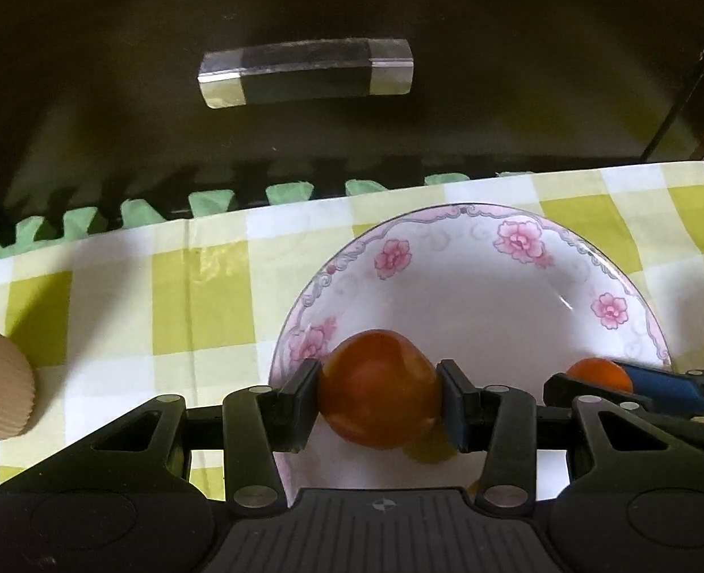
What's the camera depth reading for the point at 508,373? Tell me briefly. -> Somewhere near 18.4 cm.
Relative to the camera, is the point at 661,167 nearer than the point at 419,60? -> No
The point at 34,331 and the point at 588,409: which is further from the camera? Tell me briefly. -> The farther one is the point at 34,331.
